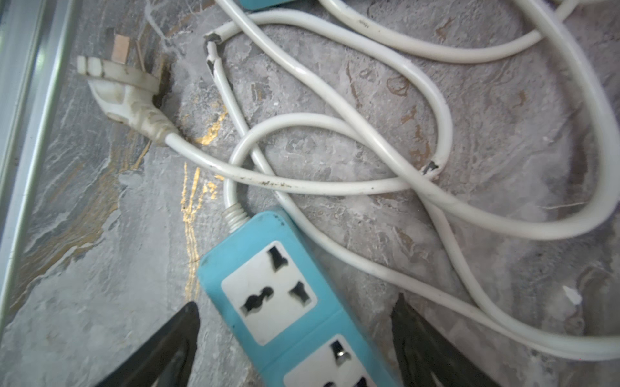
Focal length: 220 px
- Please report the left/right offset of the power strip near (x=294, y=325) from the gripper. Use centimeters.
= 0.2 to the left
